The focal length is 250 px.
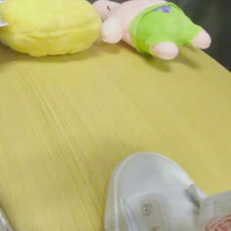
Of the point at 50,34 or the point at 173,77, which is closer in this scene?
the point at 50,34

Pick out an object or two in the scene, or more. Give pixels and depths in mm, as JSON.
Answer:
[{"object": "yellow plush", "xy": [48, 23], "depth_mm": 313}, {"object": "wooden table", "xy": [64, 119], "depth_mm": 272}]

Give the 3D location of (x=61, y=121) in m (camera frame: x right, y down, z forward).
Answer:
(-0.059, 0.007, 0.269)

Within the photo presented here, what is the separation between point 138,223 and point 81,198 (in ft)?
0.24

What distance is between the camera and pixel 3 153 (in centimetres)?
21.7

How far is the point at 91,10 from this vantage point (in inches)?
14.27

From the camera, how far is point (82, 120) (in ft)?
0.91

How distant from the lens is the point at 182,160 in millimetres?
275

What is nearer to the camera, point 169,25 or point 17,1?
point 17,1

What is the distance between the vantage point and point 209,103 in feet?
1.26

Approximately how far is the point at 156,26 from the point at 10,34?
9.09 inches

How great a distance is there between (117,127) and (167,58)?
0.615 ft

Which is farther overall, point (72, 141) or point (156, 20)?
point (156, 20)

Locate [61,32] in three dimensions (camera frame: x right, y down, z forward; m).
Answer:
(-0.062, -0.134, 0.327)

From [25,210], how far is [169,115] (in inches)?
8.87

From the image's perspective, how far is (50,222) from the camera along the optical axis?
0.18 metres

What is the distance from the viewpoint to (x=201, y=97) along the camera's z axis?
1.280 ft

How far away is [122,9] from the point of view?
0.44 m
